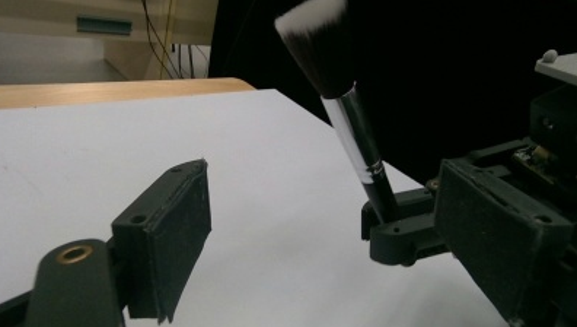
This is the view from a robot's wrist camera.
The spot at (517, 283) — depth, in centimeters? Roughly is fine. Roughly 7 centimeters
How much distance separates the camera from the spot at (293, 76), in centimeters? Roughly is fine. Roughly 138 centimeters
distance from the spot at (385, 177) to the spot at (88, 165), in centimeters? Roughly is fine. Roughly 29 centimeters
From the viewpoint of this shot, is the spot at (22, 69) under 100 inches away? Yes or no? Yes
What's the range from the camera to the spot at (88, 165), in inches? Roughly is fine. Roughly 12 inches
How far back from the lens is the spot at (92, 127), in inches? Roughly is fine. Roughly 14 inches
